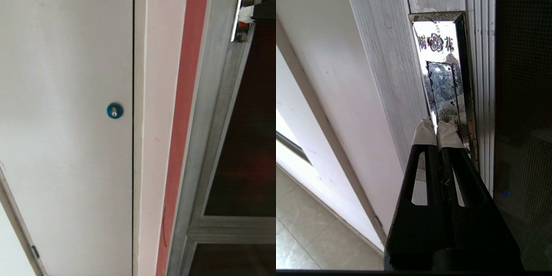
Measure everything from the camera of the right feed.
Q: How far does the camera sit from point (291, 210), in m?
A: 1.923
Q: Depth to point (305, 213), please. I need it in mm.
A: 1887
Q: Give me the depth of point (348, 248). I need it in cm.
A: 162.4
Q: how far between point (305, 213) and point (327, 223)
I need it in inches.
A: 9.1
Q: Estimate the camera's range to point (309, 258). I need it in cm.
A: 163.0
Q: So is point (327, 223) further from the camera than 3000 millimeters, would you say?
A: no
